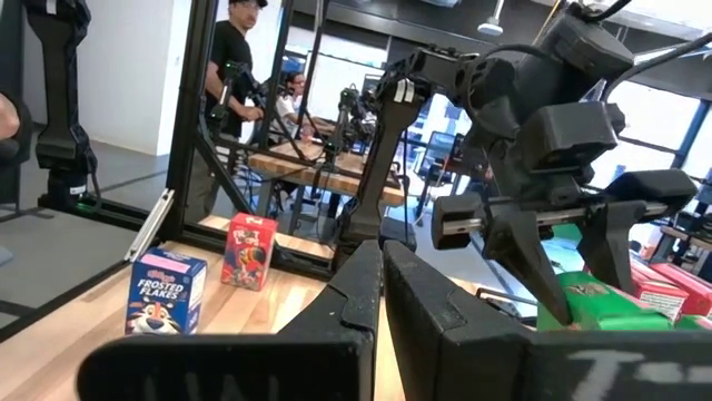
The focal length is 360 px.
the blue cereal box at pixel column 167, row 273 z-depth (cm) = 42
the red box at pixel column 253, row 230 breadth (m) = 0.08
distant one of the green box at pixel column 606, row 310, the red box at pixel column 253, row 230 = red box
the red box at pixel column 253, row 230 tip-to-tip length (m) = 0.13
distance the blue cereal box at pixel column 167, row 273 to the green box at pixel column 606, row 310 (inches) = 16
